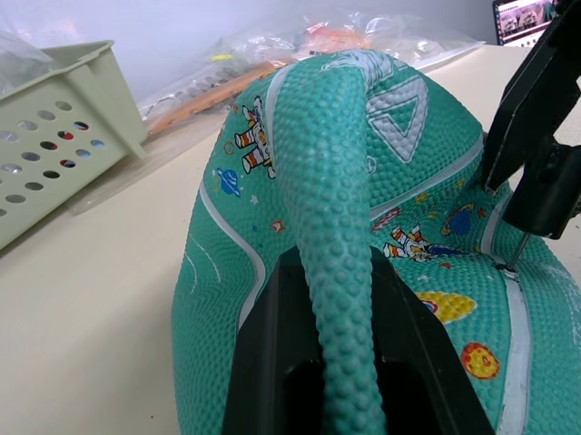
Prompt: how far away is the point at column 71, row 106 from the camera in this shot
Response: 32.5 cm

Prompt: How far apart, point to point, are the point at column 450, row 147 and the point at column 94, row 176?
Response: 34.9 cm

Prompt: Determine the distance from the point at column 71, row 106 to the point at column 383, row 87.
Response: 33.2 cm

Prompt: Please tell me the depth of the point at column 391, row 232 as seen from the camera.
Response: 11.7 cm

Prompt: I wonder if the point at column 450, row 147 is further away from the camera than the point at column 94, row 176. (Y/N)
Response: N

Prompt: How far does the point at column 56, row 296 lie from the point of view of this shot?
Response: 26.4 cm

